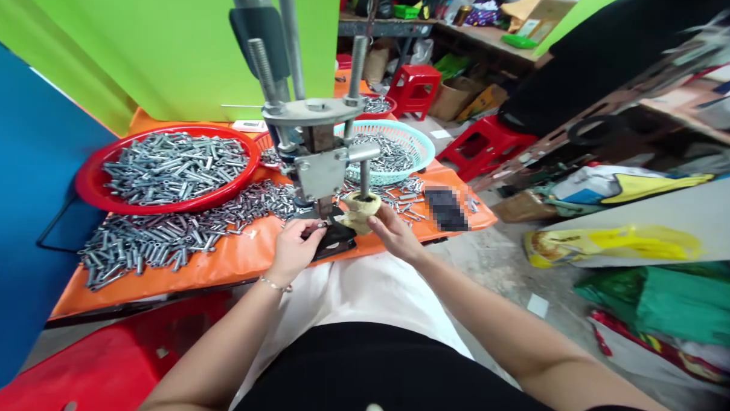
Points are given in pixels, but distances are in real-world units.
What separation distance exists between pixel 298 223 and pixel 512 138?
1442 millimetres

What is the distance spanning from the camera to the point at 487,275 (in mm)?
1139

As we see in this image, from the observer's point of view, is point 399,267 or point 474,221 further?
point 474,221

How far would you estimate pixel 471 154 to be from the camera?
1.743m

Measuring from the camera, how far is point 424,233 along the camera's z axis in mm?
457

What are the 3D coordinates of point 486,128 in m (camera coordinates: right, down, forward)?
(0.745, -0.633, 1.307)

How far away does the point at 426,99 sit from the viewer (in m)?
1.740

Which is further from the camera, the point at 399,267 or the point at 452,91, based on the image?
the point at 452,91

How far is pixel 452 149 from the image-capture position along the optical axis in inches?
58.76

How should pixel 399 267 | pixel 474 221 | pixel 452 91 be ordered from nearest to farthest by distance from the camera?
pixel 399 267
pixel 474 221
pixel 452 91

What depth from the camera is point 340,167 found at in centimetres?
19.7

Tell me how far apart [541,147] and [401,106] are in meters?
1.829

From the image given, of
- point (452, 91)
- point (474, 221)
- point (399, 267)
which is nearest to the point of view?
point (399, 267)

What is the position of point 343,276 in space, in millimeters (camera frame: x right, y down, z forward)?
(-50, 211, 417)

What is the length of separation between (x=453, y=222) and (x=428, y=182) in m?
0.165

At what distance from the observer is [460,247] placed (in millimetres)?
1216

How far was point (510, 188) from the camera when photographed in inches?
63.65

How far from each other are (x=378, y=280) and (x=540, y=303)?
1.284 meters

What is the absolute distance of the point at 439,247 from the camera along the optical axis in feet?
3.882

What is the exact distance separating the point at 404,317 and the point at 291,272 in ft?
0.799

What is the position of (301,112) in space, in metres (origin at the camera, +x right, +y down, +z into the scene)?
(-0.045, -0.087, 0.128)

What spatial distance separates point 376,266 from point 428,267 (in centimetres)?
14.2
